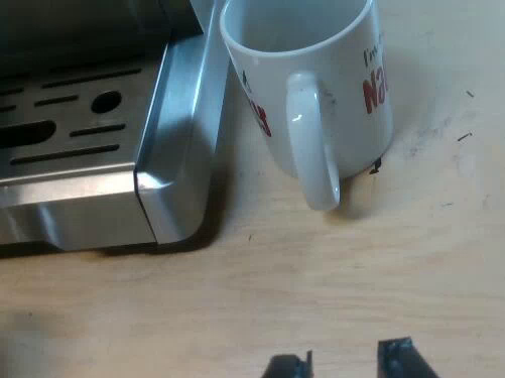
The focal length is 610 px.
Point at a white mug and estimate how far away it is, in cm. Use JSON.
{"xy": [307, 57], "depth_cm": 29.6}
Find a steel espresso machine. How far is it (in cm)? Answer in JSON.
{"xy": [113, 85], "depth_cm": 37.0}
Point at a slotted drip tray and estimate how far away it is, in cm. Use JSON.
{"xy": [73, 116], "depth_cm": 36.0}
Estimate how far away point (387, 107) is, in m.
0.360
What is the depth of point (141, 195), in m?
0.325
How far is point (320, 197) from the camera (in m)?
0.317
